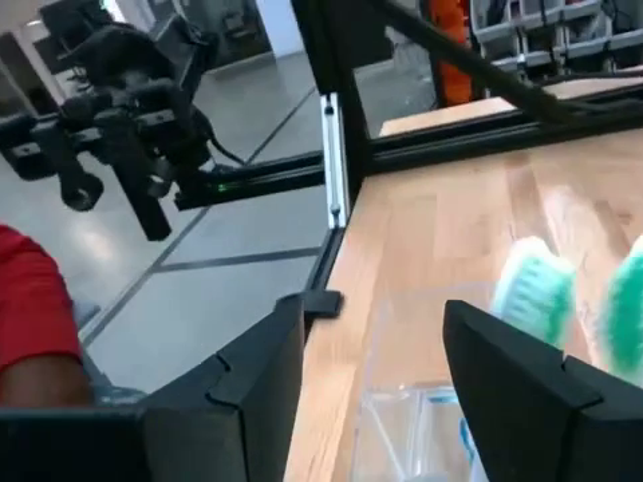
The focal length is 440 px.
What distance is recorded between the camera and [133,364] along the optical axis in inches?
66.86

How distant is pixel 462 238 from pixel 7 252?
553mm

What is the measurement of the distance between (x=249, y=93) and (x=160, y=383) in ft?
13.47

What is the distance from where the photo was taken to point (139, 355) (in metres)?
1.73

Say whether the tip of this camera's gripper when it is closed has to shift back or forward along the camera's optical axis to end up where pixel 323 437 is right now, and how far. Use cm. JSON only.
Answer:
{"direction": "forward", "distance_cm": 14.4}

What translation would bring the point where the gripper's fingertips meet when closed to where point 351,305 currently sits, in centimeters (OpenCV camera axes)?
(1.1, 3.2, 23.3)

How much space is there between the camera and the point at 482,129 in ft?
1.67

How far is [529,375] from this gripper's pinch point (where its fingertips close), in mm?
46

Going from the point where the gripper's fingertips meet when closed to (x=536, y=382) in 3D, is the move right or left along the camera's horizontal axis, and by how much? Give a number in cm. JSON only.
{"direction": "right", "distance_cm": 2.0}

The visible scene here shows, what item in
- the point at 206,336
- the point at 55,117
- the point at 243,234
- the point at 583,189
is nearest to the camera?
the point at 583,189

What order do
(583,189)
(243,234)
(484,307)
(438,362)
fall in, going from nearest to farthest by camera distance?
(438,362)
(484,307)
(583,189)
(243,234)

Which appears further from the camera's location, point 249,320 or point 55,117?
point 249,320

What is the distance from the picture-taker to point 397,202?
45.5 cm

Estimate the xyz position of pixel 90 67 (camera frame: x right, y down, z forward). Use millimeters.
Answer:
(-224, -168, 425)

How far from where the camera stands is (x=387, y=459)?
229 millimetres

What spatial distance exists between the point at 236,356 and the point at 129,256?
273.5 cm

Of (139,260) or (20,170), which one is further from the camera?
(139,260)

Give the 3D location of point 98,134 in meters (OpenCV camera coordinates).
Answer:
(-0.208, -0.099, 0.408)

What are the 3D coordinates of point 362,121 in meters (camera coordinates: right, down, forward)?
(0.047, -0.137, 0.496)

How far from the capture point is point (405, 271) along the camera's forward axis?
35.7 cm

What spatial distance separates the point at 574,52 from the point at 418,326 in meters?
1.92

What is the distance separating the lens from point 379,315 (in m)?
0.32

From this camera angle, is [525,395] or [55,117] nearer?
[525,395]

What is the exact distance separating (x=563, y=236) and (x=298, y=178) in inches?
12.70

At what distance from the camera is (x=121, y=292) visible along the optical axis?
2228 mm

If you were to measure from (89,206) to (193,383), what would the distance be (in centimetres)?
44.3

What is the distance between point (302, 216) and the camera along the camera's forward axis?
90.92 inches
